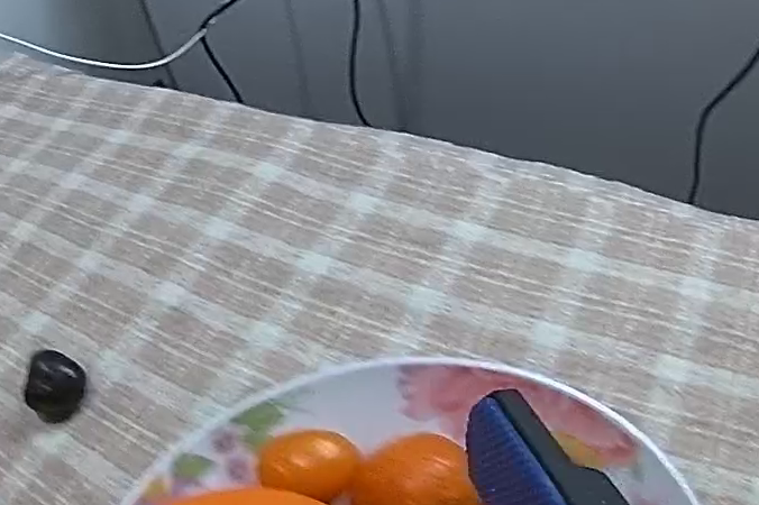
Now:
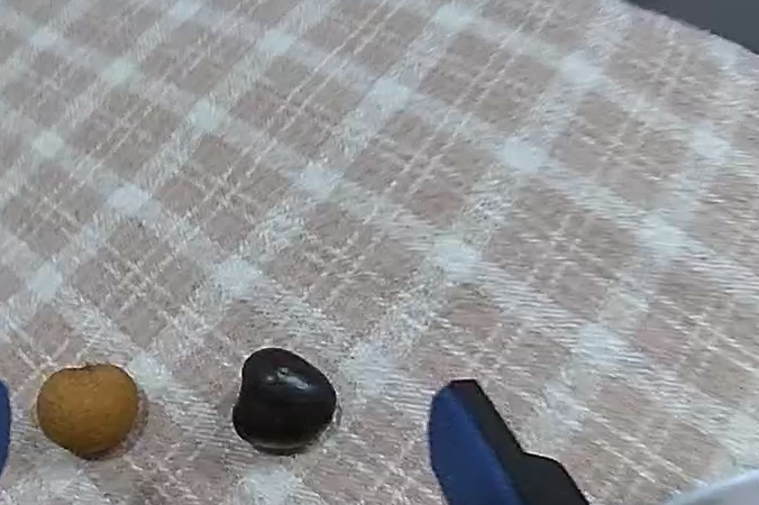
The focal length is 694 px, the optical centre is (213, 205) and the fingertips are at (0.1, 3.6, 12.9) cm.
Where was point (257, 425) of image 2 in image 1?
[37, 395]
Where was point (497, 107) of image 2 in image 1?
[207, 201]
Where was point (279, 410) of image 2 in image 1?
[48, 382]
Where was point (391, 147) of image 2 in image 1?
[135, 235]
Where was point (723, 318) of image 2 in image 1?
[361, 306]
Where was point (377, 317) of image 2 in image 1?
[119, 334]
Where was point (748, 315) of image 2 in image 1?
[382, 303]
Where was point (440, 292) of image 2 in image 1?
[159, 315]
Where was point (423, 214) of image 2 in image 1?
[152, 272]
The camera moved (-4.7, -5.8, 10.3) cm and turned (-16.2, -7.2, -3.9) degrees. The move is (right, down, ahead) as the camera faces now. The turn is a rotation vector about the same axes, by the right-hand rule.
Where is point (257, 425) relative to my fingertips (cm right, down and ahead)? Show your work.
In image 1: (37, 395)
Lens distortion: small
With the camera's turn undone = (37, 395) rotated by (16.2, 7.2, 3.9) degrees = (127, 183)
Disparity in y = 183 − 425 = -242 px
Pixels from centre = 183 − 205 = -22 px
Depth = (focal length × move down − pixels from centre × move ahead) ÷ disparity = (694 × (-5.8) − (-22) × 10.3) ÷ (-242) = (-4025.2 − (-226.6)) ÷ (-242) = -3798.6 ÷ (-242) = 15.7 cm
Right of the camera ≈ 1.0 cm
Down from the camera ≈ 5.2 cm
From the fingertips = (right, down, depth) − fingertips = (1.0, 5.2, 15.7) − (0.1, 3.6, 12.9) = (0.9, 1.6, 2.8) cm
Between the fingers? no
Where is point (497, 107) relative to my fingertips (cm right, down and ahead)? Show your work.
In image 1: (207, 201)
Lens distortion: too large to triangulate
Depth ≈ 19.7 cm
Right of the camera ≈ 8.7 cm
Down from the camera ≈ -3.0 cm
From the fingertips = (right, down, depth) − fingertips = (8.7, -3.0, 19.7) − (0.1, 3.6, 12.9) = (8.6, -6.6, 6.8) cm
Between the fingers? no
